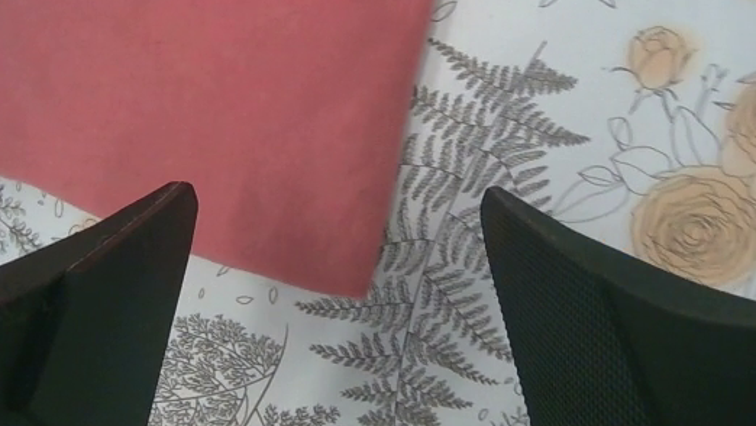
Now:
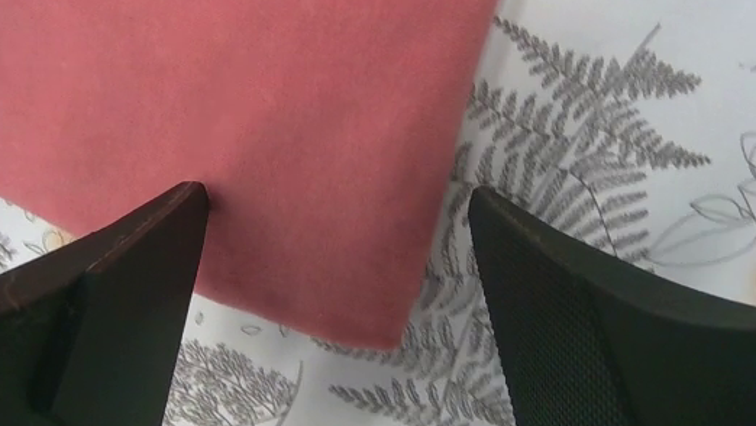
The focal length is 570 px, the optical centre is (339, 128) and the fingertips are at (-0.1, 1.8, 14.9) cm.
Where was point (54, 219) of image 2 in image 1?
[85, 206]
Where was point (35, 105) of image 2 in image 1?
[76, 110]
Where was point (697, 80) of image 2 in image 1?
[574, 80]
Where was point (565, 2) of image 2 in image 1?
[479, 26]
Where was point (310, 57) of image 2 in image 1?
[294, 65]
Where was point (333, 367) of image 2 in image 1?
[313, 327]
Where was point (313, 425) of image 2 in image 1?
[297, 382]
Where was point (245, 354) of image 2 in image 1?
[239, 322]
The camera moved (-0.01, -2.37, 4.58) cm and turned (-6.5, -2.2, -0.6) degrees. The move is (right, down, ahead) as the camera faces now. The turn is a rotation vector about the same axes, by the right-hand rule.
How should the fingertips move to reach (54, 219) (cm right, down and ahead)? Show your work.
Match in image 1: (85, 206)
Lens distortion: small
Without the rotation = (85, 206) rotated by (6.5, 2.2, 0.6) degrees = (112, 138)
Disparity in y = 138 - 219 = -81 px
Pixels from centre = 138 - 128 = 10 px
Depth = (focal length * move down - pixels from centre * move ahead) / disparity = (570 * (-2.37) - 10 * 4.58) / (-81) = (-1350.9 - 45.8) / (-81) = -1396.7 / (-81) = 17.2 cm
Right of the camera = (x - centre x) * depth / focal length = (54 - 339) * 17.2 / 570 = -8.6 cm
Down from the camera = (y - centre y) * depth / focal length = (219 - 128) * 17.2 / 570 = 2.7 cm
Offset = (right, down, depth) - fingertips = (-8.6, 2.7, 17.2) - (-0.1, 1.8, 14.9) = (-8.5, 0.9, 2.3) cm
Between the fingers? no
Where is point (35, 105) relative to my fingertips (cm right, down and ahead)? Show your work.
Match in image 1: (76, 110)
Lens distortion: small
Without the rotation = (76, 110) rotated by (6.5, 2.2, 0.6) degrees = (100, 43)
Disparity in x = 100 - 35 = 65 px
Pixels from centre = 100 - 339 = -239 px
Depth = (focal length * move right - pixels from centre * move ahead) / disparity = (570 * (-0.01) - (-239) * 4.58) / 65 = (-5.7 - (-1094.62)) / 65 = 1088.92 / 65 = 16.8 cm
Right of the camera = (x - centre x) * depth / focal length = (35 - 339) * 16.8 / 570 = -9.0 cm
Down from the camera = (y - centre y) * depth / focal length = (105 - 128) * 16.8 / 570 = -0.7 cm
Offset = (right, down, depth) - fingertips = (-9.0, -0.7, 16.8) - (-0.1, 1.8, 14.9) = (-8.9, -2.5, 1.9) cm
Between the fingers? no
